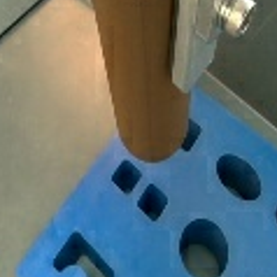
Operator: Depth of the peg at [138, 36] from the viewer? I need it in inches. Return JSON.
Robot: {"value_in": 4.8}
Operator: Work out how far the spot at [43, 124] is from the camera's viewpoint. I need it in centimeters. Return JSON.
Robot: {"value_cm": 45.0}
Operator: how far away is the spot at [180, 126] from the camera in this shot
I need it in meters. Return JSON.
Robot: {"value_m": 0.176}
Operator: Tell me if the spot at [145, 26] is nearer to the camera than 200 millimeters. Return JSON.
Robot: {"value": true}
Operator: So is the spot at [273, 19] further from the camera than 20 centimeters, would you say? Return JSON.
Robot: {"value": true}
